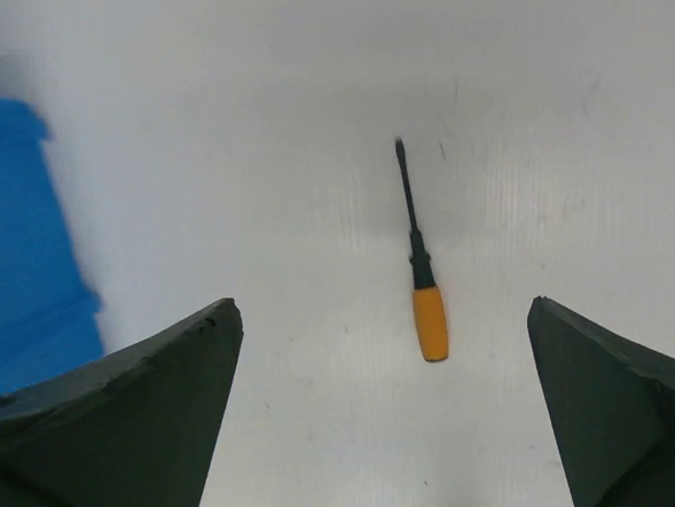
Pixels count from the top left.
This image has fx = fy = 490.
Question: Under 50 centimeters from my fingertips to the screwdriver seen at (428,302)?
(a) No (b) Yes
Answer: (b) Yes

